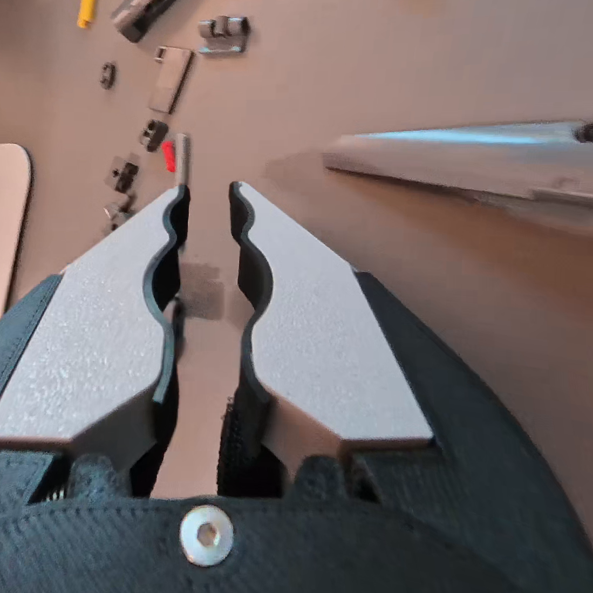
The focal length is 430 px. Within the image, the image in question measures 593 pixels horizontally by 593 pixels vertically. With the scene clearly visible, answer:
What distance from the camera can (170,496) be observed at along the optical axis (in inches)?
7.31

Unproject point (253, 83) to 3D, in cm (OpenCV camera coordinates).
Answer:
(-2.0, -9.4, 17.6)

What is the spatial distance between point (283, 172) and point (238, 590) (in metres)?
0.144

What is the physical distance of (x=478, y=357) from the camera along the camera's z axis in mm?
143

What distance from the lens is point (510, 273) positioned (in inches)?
5.49

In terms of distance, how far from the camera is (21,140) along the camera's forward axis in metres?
0.248

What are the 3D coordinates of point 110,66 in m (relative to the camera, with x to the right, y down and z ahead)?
(-0.103, -0.129, 0.208)

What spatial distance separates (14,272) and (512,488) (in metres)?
0.272

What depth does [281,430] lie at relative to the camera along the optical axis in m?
0.074

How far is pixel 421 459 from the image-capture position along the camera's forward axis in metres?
0.070

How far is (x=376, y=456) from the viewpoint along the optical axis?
0.225ft

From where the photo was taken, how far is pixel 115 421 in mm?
65

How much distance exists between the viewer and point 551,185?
12.4 cm

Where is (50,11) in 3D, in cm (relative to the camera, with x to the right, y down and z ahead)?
(-16.7, -19.5, 24.2)
